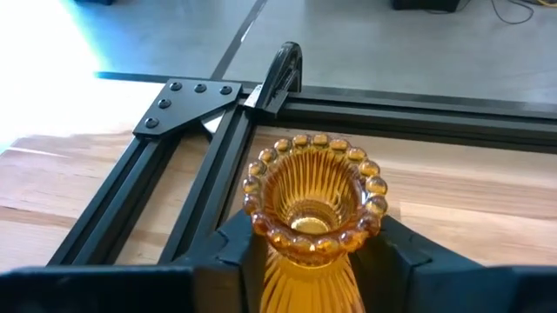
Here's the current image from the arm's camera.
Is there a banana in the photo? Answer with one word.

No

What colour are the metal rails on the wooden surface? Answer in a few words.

Black

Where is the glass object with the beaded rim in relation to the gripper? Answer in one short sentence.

It is between the gripper's fingers.

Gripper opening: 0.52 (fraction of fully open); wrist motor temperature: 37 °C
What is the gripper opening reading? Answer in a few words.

0.52 of fully open

Say whether the amber candle stick holder at (x=314, y=200) sits closer to the lens than pixel (x=13, y=108) does. Return a boolean.

true

